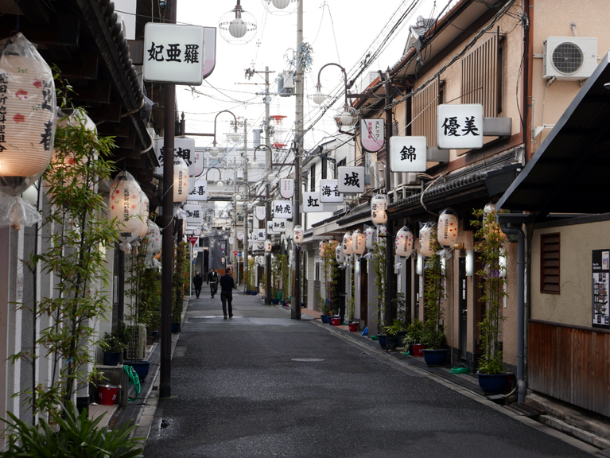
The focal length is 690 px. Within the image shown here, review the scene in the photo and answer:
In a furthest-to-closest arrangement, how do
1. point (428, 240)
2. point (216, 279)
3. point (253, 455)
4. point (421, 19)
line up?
1. point (216, 279)
2. point (421, 19)
3. point (428, 240)
4. point (253, 455)

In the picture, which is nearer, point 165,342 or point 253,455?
point 253,455

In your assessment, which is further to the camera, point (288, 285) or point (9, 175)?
point (288, 285)

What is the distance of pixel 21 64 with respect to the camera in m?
5.00

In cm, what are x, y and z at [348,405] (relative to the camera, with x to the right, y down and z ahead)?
(79, 317, 1250)

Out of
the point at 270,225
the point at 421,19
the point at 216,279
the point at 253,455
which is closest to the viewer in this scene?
the point at 253,455

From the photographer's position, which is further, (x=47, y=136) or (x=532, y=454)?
(x=532, y=454)

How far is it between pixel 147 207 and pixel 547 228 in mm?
7098

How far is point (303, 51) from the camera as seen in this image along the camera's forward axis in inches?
1183

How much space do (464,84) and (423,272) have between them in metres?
6.00

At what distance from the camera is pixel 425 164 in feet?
58.6

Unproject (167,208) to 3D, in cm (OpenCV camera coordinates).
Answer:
(-272, -40, 1365)

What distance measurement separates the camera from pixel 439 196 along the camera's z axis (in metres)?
16.7

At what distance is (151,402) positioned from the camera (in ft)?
41.5

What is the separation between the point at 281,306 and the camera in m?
45.7

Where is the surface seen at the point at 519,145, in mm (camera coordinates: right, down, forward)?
(4477, -1749, 14458)

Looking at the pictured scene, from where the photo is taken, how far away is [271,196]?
57253 millimetres

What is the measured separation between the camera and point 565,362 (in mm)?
11342

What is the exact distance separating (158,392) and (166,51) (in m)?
6.52

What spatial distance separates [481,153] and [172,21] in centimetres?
796

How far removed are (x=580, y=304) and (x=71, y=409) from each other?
7.91m

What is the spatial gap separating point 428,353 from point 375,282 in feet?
20.8

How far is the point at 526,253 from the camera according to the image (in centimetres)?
1322
